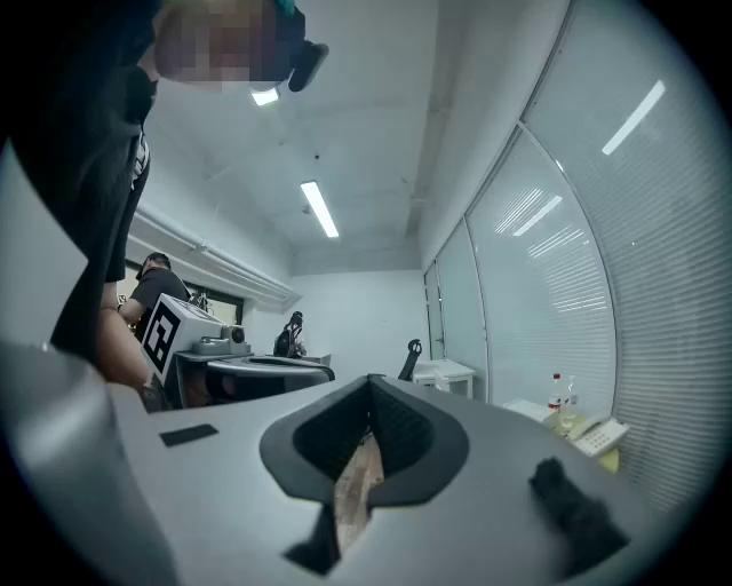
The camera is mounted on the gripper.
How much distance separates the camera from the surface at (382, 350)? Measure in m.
3.428
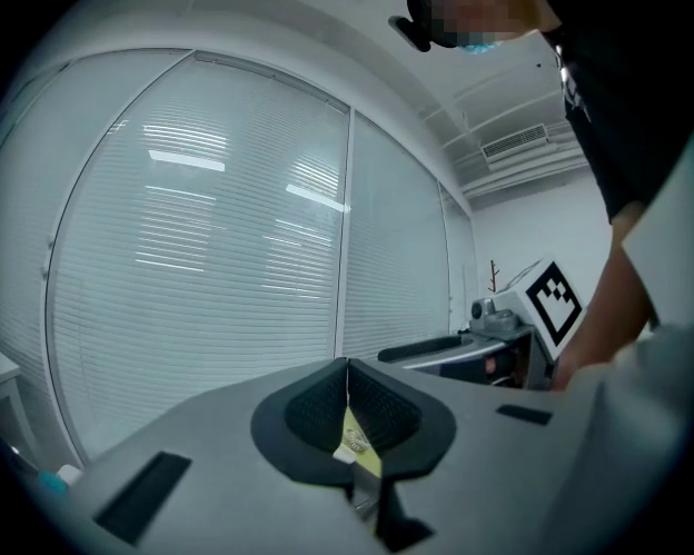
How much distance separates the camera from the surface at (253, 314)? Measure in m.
0.500
